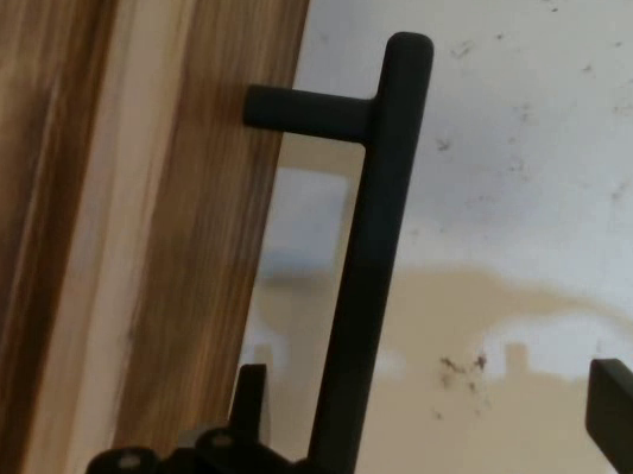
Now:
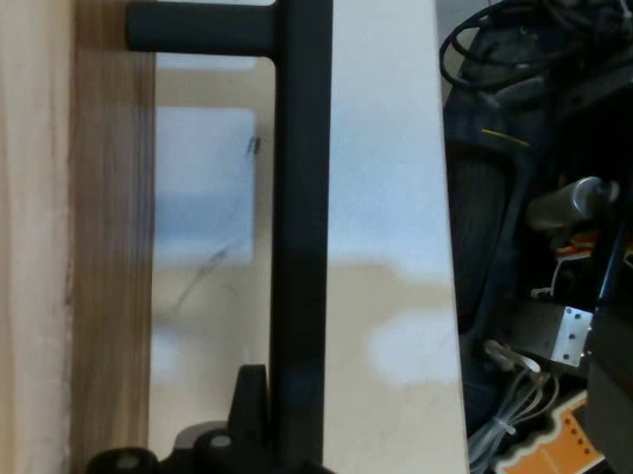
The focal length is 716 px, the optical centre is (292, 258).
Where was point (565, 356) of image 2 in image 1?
out of view
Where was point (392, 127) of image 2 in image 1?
out of view
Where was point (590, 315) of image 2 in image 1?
out of view
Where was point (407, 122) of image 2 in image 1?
out of view
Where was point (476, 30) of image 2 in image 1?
out of view
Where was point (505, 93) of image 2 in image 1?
out of view
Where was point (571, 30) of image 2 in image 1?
out of view
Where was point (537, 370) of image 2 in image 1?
out of view
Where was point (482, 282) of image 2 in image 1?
out of view
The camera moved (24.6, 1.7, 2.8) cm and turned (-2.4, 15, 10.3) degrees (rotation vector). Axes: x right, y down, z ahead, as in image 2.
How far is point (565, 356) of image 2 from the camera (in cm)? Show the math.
Match in image 1: out of view, so can't triangulate
Estimated depth ~ 52.6 cm
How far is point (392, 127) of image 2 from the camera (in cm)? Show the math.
Match in image 1: out of view, so can't triangulate
Estimated depth ~ 26.4 cm
